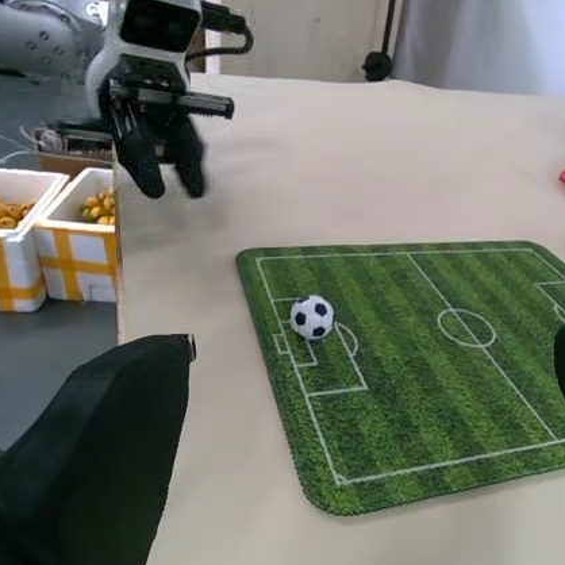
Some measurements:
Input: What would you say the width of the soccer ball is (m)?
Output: 0.021 m.
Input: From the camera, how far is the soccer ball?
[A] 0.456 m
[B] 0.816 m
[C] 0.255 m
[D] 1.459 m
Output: C
